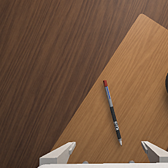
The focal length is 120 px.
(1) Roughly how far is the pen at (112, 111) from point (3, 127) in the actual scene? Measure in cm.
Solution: 22.9
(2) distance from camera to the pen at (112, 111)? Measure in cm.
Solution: 25.2
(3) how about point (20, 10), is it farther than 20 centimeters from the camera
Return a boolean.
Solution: True
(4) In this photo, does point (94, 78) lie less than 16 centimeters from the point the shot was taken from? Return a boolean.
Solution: False
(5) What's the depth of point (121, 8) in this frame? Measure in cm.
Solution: 25.5
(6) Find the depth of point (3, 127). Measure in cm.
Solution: 30.7
